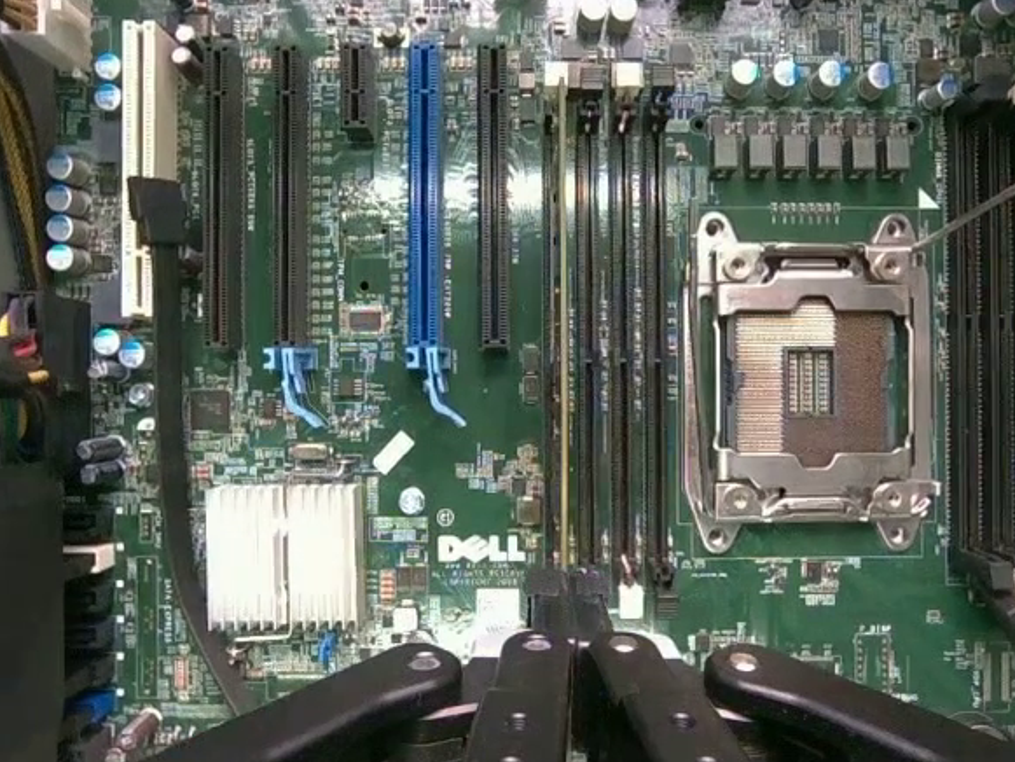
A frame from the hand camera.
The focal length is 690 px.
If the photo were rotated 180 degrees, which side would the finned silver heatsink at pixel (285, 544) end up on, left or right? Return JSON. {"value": "right"}
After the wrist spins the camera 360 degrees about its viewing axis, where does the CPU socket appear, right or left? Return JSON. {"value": "right"}
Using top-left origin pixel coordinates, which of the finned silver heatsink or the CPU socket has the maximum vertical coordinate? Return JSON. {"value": "the finned silver heatsink"}
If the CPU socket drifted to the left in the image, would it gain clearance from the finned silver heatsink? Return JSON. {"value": "no"}
